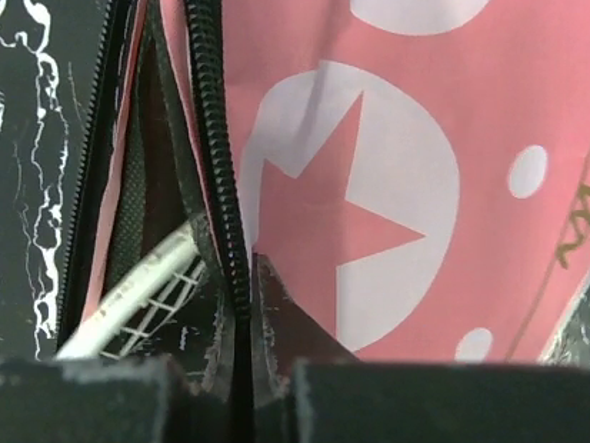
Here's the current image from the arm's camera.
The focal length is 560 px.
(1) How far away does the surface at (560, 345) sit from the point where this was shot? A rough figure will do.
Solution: 10 inches
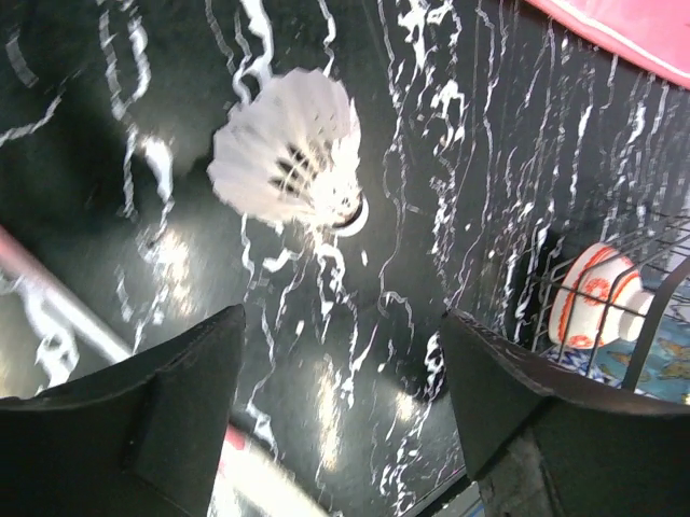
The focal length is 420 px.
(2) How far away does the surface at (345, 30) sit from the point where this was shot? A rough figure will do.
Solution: 8 inches
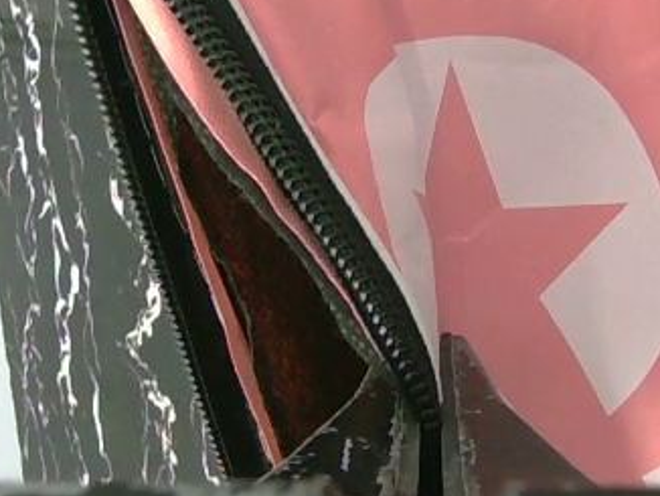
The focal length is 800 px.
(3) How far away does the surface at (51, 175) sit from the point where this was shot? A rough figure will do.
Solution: 24 inches
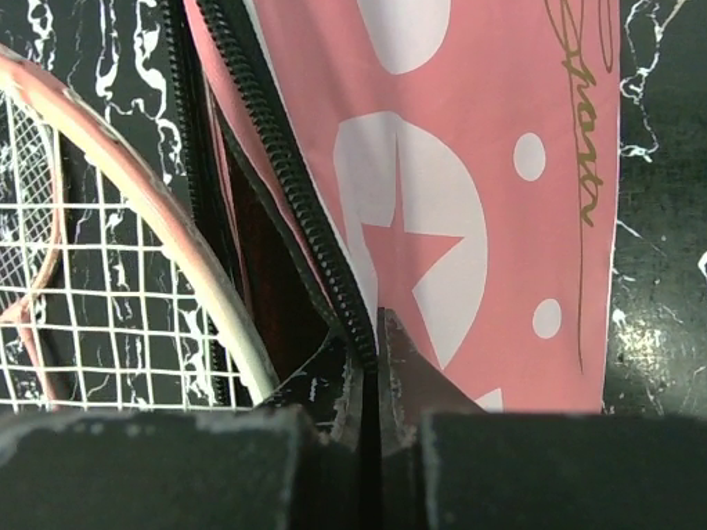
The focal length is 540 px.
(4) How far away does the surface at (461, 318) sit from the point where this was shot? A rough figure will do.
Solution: 7 inches
